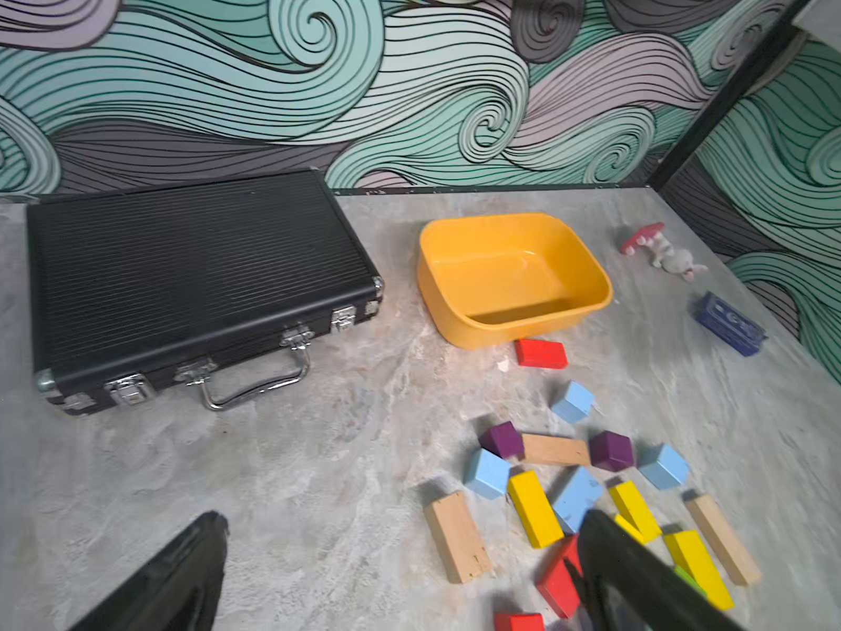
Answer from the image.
If the gripper shifted slightly left, as seen from its camera, would its distance to the blue cube at (486, 478) become smaller or larger?
larger

Looking at a transparency of this image from its reverse side, is the case at (182, 279) to the left or right?
right

